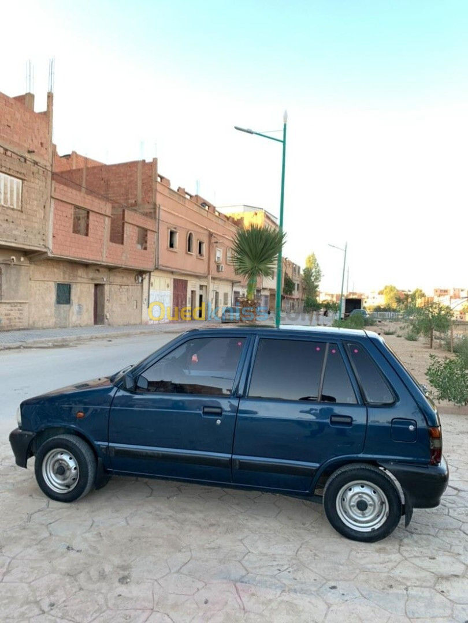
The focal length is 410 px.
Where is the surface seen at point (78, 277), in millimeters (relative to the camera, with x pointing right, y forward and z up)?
(-7897, 21016, 1744)

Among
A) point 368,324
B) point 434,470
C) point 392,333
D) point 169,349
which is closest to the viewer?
point 434,470

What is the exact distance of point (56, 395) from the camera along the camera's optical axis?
3535 mm

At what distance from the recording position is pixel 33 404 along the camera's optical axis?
356cm

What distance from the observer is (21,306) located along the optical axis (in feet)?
58.3

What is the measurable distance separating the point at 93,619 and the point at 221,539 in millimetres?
1033

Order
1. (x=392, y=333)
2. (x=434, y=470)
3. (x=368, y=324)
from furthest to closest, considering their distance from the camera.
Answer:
(x=368, y=324)
(x=392, y=333)
(x=434, y=470)

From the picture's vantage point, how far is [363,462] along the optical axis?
3.01 m

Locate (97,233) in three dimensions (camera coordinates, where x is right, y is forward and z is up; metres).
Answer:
(-7.02, 21.39, 4.01)

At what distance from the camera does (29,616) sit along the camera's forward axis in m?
2.19

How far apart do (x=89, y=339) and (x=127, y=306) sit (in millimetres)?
7688

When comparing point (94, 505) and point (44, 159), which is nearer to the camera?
point (94, 505)

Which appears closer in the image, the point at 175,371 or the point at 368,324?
the point at 175,371

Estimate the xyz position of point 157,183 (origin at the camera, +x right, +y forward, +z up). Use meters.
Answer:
(-4.88, 26.39, 8.19)

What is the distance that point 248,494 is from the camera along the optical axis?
3.76m

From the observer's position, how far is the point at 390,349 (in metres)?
3.29

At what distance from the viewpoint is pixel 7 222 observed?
16.0 meters

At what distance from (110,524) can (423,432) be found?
240 centimetres

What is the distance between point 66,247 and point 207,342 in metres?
17.7

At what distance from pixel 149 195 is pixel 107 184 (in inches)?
138

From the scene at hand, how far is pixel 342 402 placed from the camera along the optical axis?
10.0ft

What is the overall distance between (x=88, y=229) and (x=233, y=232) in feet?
64.7

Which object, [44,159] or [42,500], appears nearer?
[42,500]
